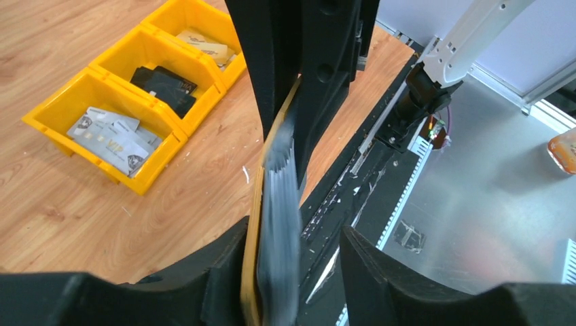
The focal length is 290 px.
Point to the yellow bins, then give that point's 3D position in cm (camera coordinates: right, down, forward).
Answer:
[146,180], at (-21.9, 2.2, 43.5)

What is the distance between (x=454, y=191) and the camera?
0.58 meters

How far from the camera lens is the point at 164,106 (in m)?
0.43

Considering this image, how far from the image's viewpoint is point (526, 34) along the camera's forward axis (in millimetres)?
650

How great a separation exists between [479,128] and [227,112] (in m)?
0.55

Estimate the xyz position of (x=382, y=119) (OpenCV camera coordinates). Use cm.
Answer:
(18.0, -9.3, 59.0)

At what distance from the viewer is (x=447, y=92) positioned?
51.8 centimetres

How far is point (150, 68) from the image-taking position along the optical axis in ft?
1.69

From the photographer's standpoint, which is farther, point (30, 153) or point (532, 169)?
point (532, 169)

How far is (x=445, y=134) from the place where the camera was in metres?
0.62

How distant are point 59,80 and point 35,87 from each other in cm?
3.4

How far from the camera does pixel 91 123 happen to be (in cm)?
44.2

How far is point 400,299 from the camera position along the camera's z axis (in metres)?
0.05

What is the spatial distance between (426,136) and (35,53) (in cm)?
72.8

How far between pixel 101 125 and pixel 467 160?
26.79 inches

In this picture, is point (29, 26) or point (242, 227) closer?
point (242, 227)

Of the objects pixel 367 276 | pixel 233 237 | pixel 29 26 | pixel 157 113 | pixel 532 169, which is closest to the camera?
pixel 367 276

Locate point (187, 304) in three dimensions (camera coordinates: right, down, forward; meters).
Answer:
(-0.025, 0.032, 0.068)
